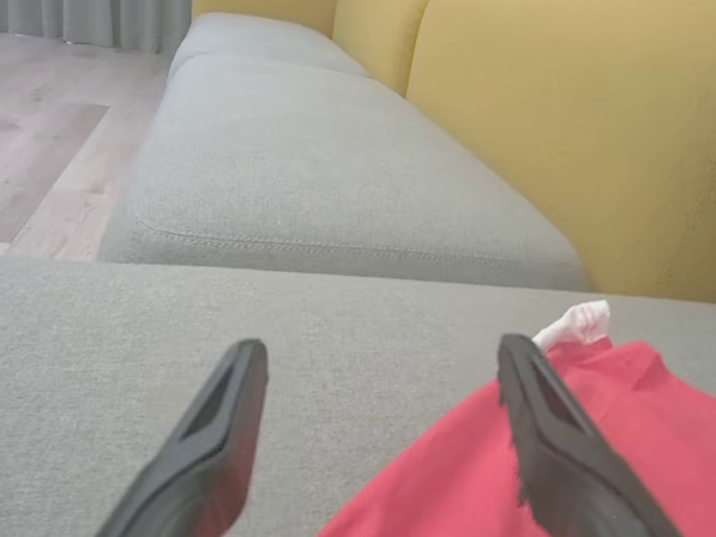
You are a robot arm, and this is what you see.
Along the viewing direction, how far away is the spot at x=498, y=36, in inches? 43.7 in
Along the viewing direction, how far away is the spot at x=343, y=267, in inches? 24.3 in
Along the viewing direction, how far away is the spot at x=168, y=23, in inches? 136.3 in
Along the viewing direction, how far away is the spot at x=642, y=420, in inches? 11.4 in
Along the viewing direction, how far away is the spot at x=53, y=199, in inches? 56.1 in
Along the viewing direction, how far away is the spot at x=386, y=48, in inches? 70.0 in
